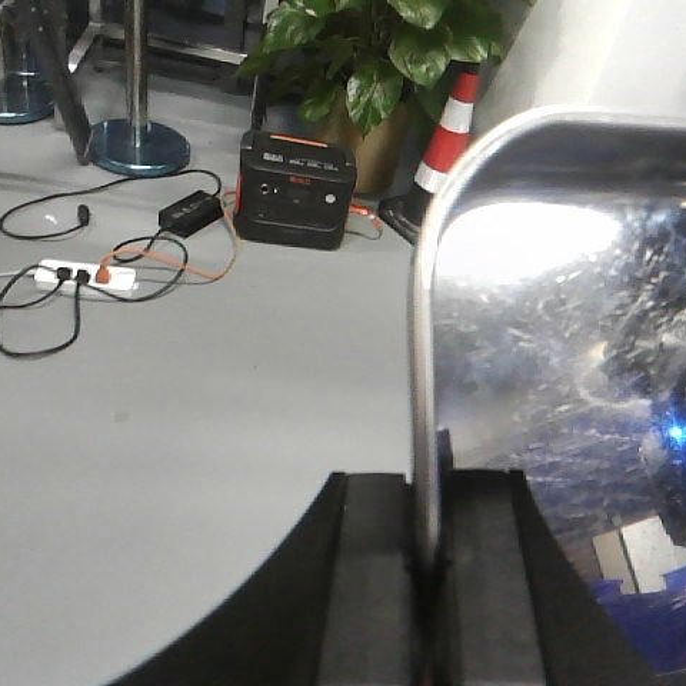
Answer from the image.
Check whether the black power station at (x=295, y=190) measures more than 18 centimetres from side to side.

Yes

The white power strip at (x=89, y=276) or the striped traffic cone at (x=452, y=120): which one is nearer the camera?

The white power strip, it seems.

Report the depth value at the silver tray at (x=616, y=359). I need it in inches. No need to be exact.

Close to 8 inches.

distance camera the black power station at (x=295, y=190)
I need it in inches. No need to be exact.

Its depth is about 72 inches.

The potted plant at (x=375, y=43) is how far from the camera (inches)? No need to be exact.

74 inches or so.

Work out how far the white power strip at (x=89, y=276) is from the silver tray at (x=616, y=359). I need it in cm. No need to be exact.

About 164 centimetres, straight-line.

